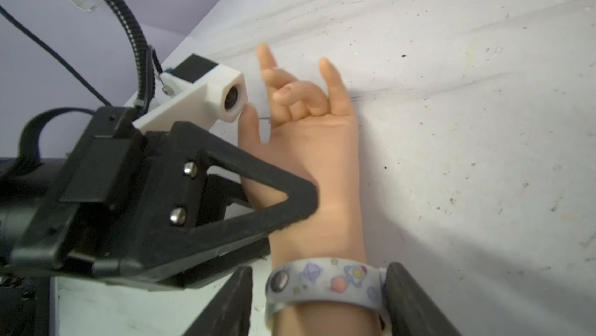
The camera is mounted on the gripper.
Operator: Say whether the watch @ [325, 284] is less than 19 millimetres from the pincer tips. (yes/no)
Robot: Yes.
